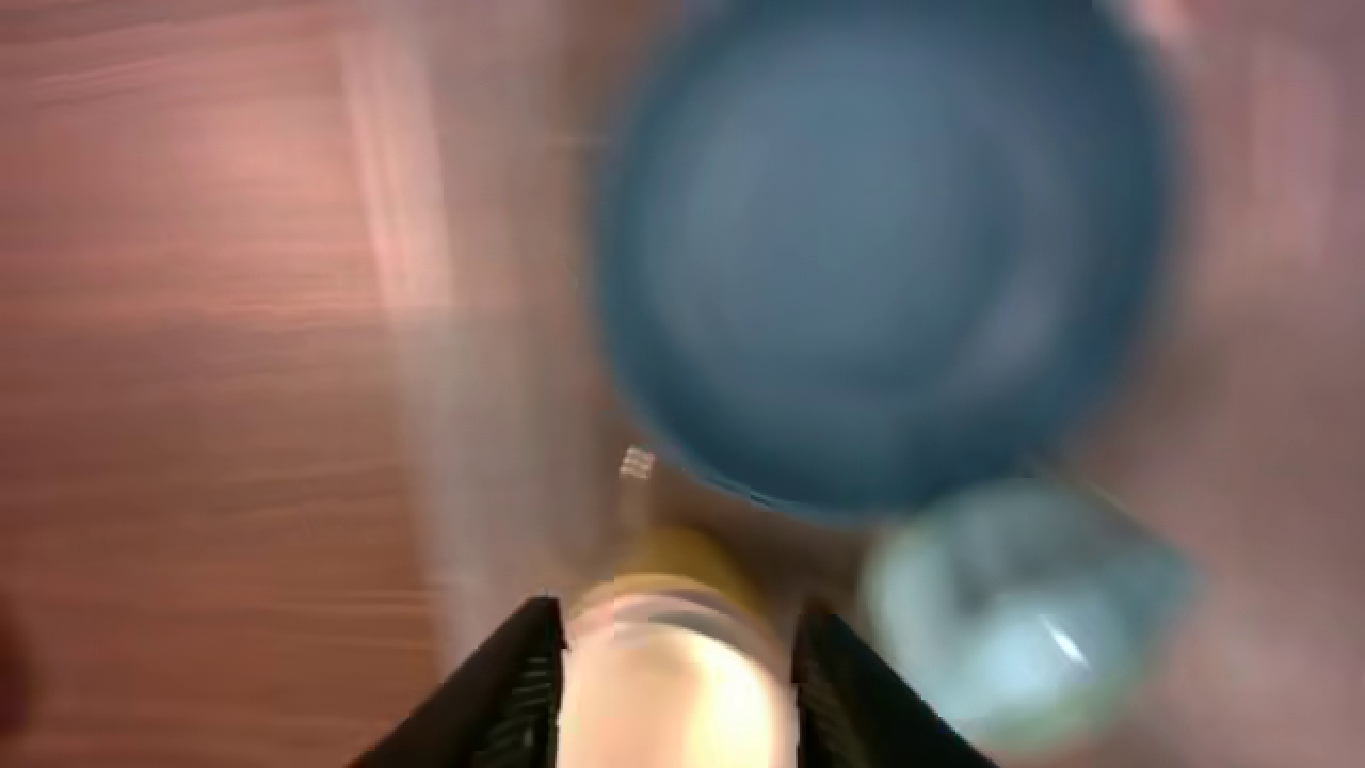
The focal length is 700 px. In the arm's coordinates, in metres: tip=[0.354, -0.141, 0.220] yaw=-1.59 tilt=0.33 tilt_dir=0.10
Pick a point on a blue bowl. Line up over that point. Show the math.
Blue bowl: at (884, 201)
Going straight down, the gripper lands at: (700, 403)
Offset right in the image ~ 0.078 m
Offset up in the image ~ 0.088 m
Image right, in the arm's axes = (cos(yaw), sin(yaw)) = (cos(-1.59), sin(-1.59)) = (-0.019, -1.000)
Image up, in the arm's axes = (-sin(yaw), cos(yaw)) = (1.000, -0.019)
Move = offset right * image right + offset up * image up = 0.078 * (-0.019, -1.000) + 0.088 * (1.000, -0.019) = (0.087, -0.080) m
Goal = tip + move = (0.354, -0.141) + (0.087, -0.080) = (0.441, -0.221) m
Distance to move = sqrt(0.087**2 + (-0.080)**2) = 0.118 m
Lined up to begin with (within 0.02 m)? 0.118 >= 0.02, so no
